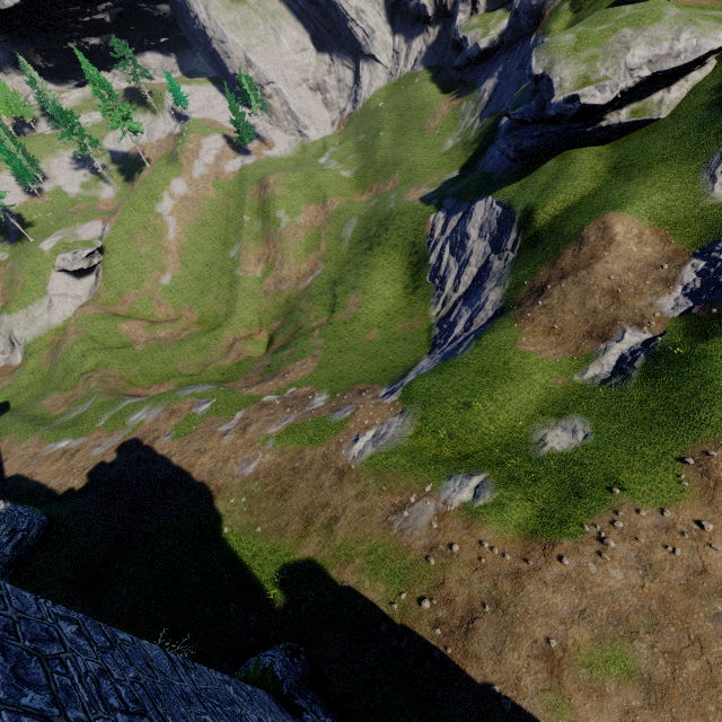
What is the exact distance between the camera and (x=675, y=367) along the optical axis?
1606 centimetres

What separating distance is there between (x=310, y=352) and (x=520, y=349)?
21233mm

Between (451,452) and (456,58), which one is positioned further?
(456,58)

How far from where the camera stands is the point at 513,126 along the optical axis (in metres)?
35.2

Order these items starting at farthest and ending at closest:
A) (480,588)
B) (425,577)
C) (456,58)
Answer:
(456,58) → (425,577) → (480,588)

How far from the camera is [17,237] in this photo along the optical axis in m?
60.8

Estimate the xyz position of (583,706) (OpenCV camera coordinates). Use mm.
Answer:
(6249, 9698, 10125)

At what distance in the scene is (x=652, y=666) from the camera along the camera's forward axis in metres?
10.3

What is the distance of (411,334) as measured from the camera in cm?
3384

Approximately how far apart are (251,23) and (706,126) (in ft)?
247

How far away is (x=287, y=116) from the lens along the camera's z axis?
6725cm

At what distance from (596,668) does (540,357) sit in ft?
46.4

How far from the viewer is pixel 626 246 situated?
865 inches

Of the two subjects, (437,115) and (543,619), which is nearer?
(543,619)

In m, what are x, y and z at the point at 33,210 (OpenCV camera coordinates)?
(-57.22, -26.30, 63.03)

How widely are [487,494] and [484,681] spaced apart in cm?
647

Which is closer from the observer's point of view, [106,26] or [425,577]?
[425,577]

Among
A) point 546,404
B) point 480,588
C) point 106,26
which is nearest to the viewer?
point 480,588

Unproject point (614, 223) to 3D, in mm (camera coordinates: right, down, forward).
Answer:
(15906, -8608, 22672)

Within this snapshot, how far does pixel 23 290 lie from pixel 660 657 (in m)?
75.7

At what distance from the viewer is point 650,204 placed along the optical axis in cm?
2230

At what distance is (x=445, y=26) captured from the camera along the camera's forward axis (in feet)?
193

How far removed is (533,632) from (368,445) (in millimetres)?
11560
